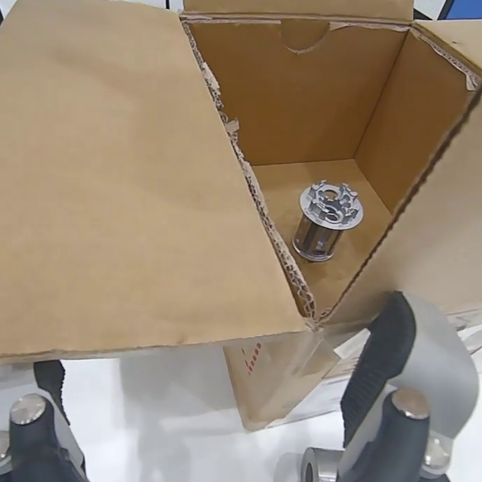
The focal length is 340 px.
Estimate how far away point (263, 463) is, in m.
0.238
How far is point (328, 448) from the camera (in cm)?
24.5
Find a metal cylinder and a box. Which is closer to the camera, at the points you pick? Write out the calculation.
Metal cylinder: pixel (333, 210), depth ~ 29.5 cm
Box: pixel (91, 212), depth ~ 12.2 cm
Compare the depths: 12.2 < 29.5
Answer: box
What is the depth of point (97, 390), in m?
0.259
